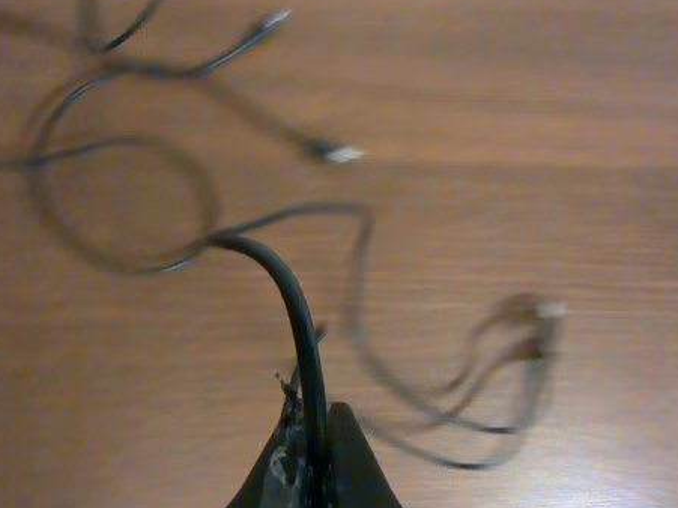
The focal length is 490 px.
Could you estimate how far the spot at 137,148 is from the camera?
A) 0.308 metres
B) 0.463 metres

A

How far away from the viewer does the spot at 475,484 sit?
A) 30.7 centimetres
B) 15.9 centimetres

A

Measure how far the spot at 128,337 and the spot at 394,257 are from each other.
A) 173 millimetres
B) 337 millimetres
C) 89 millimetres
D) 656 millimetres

A

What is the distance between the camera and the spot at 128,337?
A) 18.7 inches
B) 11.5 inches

B

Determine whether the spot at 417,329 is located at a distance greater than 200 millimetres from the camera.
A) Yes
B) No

A

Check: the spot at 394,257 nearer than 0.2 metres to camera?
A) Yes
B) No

B

